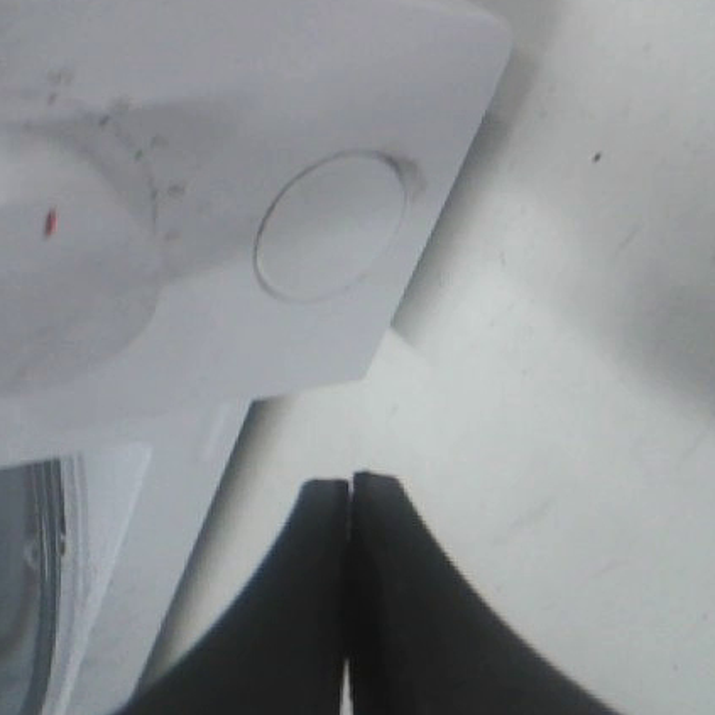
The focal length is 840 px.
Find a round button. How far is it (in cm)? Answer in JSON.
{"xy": [332, 227], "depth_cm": 16.5}
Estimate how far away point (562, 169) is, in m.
0.180
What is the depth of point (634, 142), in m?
0.166
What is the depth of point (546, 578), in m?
0.191
